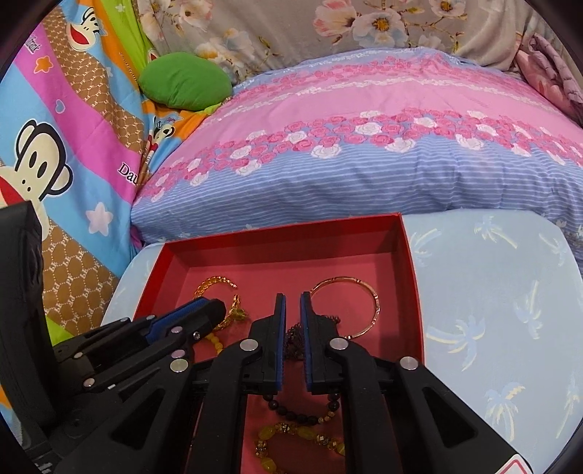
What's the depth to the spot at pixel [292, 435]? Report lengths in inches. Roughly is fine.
~5 inches

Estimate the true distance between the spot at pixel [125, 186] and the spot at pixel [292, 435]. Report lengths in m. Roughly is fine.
~0.49 metres

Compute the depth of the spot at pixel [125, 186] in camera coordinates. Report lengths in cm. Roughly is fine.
~36 centimetres

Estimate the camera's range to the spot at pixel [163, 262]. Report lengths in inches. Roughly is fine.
~9 inches

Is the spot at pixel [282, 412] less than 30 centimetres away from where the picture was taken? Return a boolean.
true

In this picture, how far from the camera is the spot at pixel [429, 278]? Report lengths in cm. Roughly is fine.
~16 centimetres

